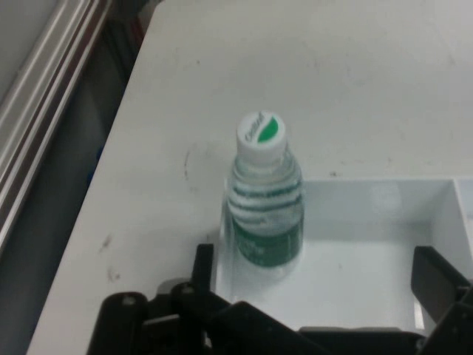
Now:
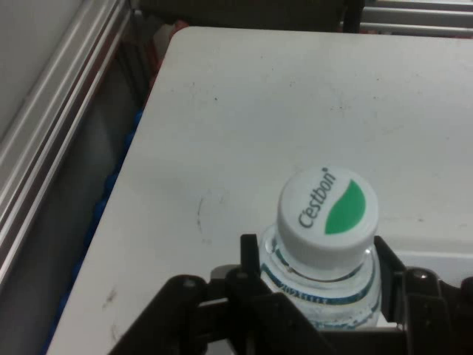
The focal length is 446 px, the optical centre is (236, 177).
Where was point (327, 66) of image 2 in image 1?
[302, 28]
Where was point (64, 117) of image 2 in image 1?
[55, 89]
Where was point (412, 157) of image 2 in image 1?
[381, 105]
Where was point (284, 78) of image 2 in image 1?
[262, 41]
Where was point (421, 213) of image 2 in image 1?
[389, 154]
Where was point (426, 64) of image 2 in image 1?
[394, 22]
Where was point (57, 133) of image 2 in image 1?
[49, 103]
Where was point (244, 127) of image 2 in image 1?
[225, 87]
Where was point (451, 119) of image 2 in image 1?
[417, 70]
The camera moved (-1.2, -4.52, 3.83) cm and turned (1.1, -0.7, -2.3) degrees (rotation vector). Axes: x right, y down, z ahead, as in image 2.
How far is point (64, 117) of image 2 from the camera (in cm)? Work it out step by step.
Match in image 1: (55, 89)
Lens distortion: small
With the camera's turn undone = (55, 89) rotated by (-1.1, 0.7, 2.3) degrees = (65, 91)
Disparity in y = 91 − 117 = -26 px
Pixels from centre = 91 − 177 = -86 px
Depth = (focal length × move down − pixels from centre × move ahead) ÷ disparity = (446 × (-4.52) − (-86) × 3.83) ÷ (-26) = (-2015.92 − (-329.38)) ÷ (-26) = -1686.54 ÷ (-26) = 64.9 cm
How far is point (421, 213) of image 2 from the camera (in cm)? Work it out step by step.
Match in image 1: (389, 154)
Lens distortion: small
With the camera's turn undone = (389, 154) rotated by (-1.1, 0.7, 2.3) degrees = (396, 169)
Disparity in y = 169 − 213 = -44 px
Pixels from centre = 169 − 177 = -8 px
Depth = (focal length × move down − pixels from centre × move ahead) ÷ disparity = (446 × (-4.52) − (-8) × 3.83) ÷ (-44) = (-2015.92 − (-30.64)) ÷ (-44) = -1985.28 ÷ (-44) = 45.1 cm
